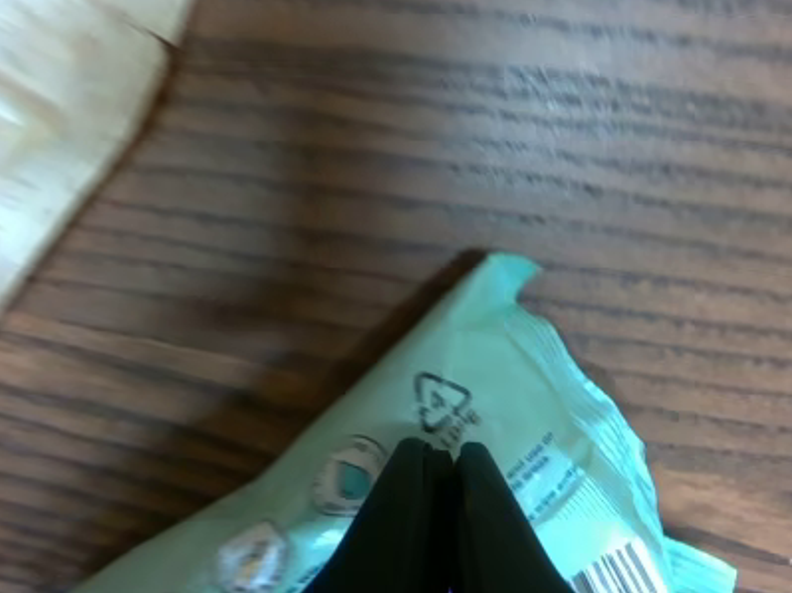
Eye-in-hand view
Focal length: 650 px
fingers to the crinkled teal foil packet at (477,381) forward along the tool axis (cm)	1.4
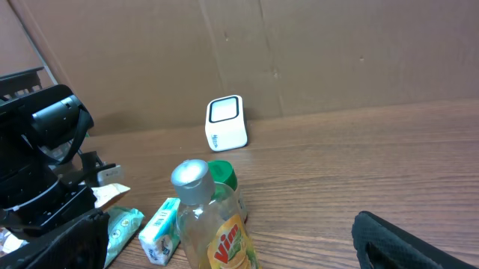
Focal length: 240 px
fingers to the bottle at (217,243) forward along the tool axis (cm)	7.0
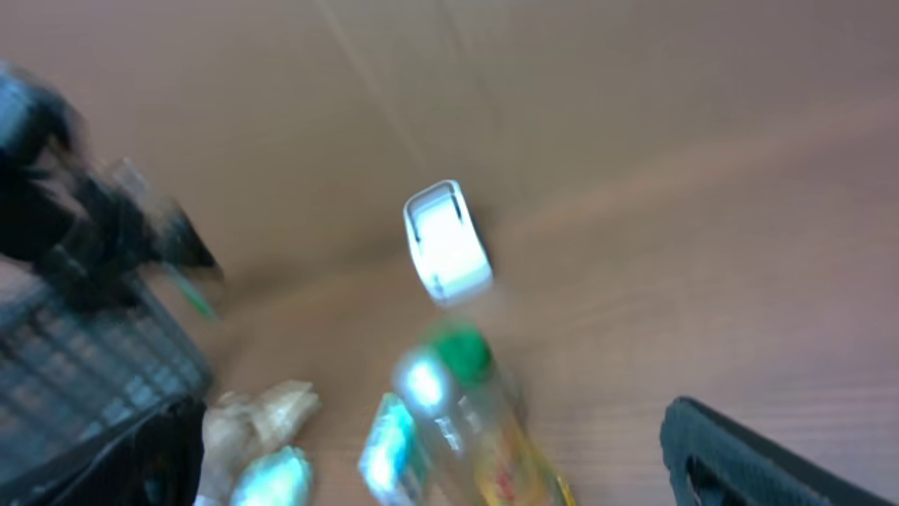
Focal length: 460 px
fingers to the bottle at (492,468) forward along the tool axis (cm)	10.2
